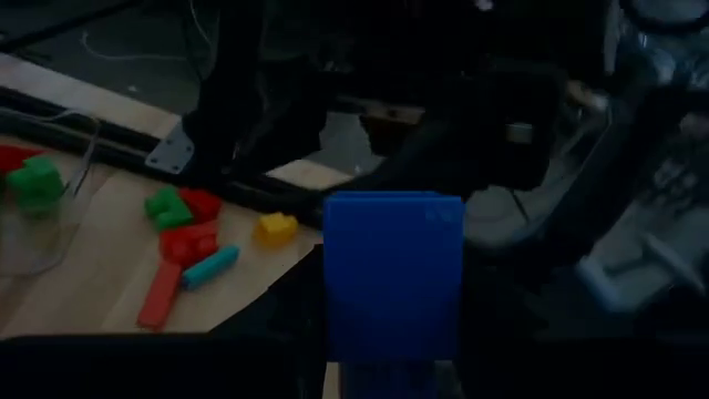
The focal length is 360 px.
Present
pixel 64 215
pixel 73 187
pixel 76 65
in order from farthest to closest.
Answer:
pixel 76 65 → pixel 73 187 → pixel 64 215

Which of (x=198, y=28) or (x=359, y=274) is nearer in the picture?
(x=359, y=274)

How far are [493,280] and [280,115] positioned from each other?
0.15 metres

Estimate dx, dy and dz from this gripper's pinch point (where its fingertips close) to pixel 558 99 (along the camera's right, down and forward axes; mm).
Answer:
(77, -64, 43)

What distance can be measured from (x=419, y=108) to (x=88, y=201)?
0.46 m

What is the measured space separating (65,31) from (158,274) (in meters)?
2.66

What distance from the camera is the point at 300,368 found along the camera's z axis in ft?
0.21

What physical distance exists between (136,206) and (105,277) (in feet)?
0.38

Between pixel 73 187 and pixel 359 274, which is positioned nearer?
pixel 359 274

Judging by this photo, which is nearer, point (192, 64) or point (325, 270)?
point (325, 270)

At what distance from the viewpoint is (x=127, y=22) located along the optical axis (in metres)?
2.63

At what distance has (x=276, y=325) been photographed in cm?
6.1

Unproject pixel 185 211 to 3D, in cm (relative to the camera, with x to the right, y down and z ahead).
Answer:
(-22.0, 1.1, 45.9)

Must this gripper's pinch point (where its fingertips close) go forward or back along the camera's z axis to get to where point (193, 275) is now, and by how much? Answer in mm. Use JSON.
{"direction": "forward", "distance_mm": 298}

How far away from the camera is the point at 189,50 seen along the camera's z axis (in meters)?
2.69

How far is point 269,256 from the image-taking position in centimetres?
50.3

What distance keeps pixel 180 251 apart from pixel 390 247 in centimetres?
40.8

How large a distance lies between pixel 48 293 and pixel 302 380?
41.9cm

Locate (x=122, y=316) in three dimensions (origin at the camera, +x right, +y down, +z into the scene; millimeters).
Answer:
(-241, 117, 365)

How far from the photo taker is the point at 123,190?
1.587 ft

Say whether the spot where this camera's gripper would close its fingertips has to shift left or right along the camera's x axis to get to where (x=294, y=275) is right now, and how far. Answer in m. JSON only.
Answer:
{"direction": "left", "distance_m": 0.025}

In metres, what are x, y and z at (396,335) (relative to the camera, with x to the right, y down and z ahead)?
(0.009, 0.030, 0.081)

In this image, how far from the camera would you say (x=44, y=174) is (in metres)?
0.38

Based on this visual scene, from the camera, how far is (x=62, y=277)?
1.213 feet

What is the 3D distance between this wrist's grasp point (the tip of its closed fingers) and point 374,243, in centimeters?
3.2

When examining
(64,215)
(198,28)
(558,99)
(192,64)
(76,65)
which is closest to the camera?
(558,99)

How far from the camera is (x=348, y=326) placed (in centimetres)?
8.0
